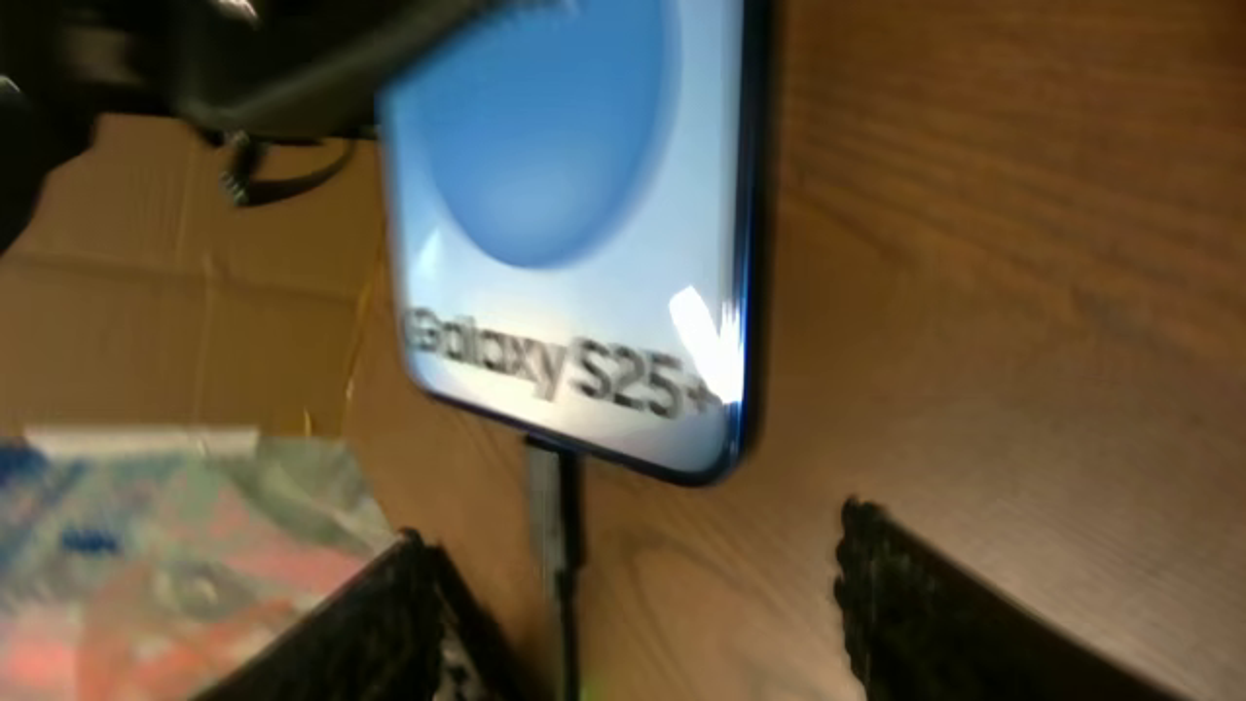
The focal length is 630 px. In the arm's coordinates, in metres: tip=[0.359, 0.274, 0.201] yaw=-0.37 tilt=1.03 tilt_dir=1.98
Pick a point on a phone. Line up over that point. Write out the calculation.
Phone: at (573, 137)
Spot straight below the gripper: (1058, 530)
Gap right in the image ≈ 0.015 m (measured parallel to the ground, though from here the point appears left of the landing spot)
Gap up in the image ≈ 0.059 m
Image right, in the arm's axes = (cos(yaw), sin(yaw)) = (cos(-0.37), sin(-0.37)) = (0.932, -0.362)
Image up, in the arm's axes = (-sin(yaw), cos(yaw)) = (0.362, 0.932)
Move = gap right · image right + gap up · image up = 0.015 · (0.932, -0.362) + 0.059 · (0.362, 0.932) = (0.035, 0.050) m
New position = tip + move = (0.359, 0.274) + (0.035, 0.050) = (0.394, 0.324) m
Length of the move = √(0.035² + 0.050²) = 0.061 m
Lined up to begin with (within 0.02 m)? 0.061 ≥ 0.02, so no
